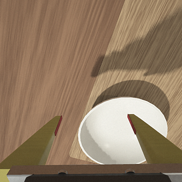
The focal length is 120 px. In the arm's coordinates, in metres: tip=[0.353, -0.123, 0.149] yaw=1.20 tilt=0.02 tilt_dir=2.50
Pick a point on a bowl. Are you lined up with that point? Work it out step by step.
Bowl: at (116, 130)
Going straight down, the gripper lands at: (93, 90)
Error right in the picture ≈ 0.038 m
Error up in the picture ≈ -0.074 m
Picture right, in the arm's axes = (cos(yaw), sin(yaw)) = (cos(1.20), sin(1.20)) = (0.362, 0.932)
Picture up, in the arm's axes = (-sin(yaw), cos(yaw)) = (-0.932, 0.362)
Move = error right × picture right + error up × picture up = 0.038 × (0.362, 0.932) + (-0.074) × (-0.932, 0.362) = (0.083, 0.009) m
Target = tip + move = (0.353, -0.123) + (0.083, 0.009) = (0.436, -0.114) m
Distance to move = √(0.083² + 0.009²) = 0.083 m
Lined up (within 0.02 m)? 0.083 ≥ 0.02, so no
